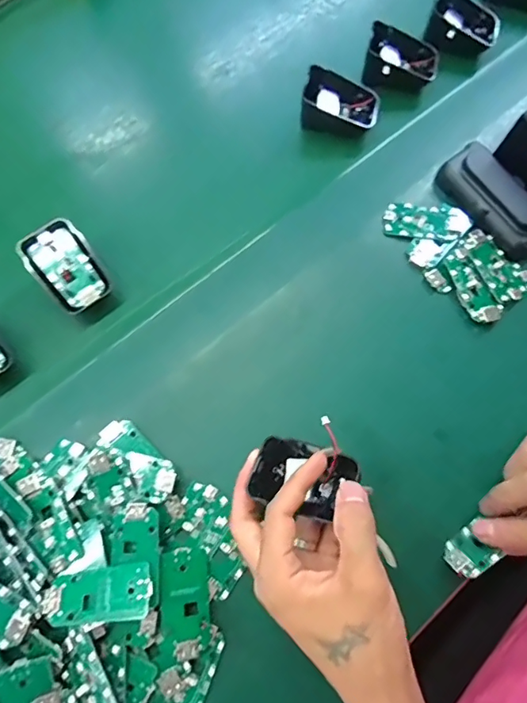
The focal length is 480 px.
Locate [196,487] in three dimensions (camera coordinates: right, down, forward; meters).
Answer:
(-0.047, 0.097, 0.346)

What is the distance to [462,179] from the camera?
0.396m

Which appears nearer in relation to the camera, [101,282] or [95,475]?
[95,475]

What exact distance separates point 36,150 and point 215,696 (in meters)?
0.712

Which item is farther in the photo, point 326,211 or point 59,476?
point 326,211

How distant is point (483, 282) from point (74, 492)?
0.346 metres

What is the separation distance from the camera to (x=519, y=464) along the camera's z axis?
1.031 ft

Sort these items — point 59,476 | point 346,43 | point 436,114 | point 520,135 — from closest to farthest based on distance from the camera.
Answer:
point 59,476 → point 520,135 → point 436,114 → point 346,43

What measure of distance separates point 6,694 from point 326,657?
19.7 centimetres

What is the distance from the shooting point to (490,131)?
0.433 meters

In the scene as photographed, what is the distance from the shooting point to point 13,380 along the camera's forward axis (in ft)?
1.287

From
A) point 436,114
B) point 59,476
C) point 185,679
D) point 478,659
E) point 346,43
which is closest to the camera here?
point 185,679

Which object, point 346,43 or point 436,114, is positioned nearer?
point 436,114

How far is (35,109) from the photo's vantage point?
684 mm

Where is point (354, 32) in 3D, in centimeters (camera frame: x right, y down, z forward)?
(9.8, -33.9, 50.7)

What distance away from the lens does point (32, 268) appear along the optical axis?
0.379 m

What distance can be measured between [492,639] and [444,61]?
0.698 meters

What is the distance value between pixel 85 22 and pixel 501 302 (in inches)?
25.54

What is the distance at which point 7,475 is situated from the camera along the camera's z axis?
339 mm

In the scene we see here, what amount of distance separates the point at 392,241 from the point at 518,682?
357 millimetres

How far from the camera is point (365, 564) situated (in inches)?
9.77

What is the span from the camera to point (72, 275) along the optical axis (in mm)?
387

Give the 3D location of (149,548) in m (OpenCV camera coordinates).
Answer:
(-0.073, 0.127, 0.316)
